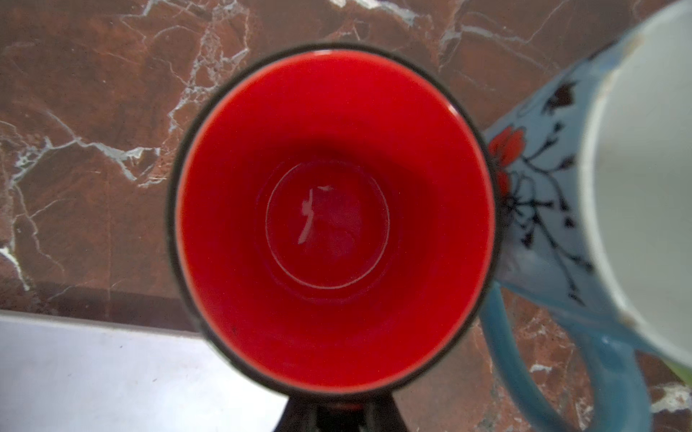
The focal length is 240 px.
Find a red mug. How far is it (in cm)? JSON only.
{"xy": [335, 236], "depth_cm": 13.6}
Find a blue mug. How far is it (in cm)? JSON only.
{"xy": [589, 149], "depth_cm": 5.1}
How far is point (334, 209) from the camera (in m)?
0.136
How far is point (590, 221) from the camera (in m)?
0.051
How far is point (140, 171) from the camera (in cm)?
14.3
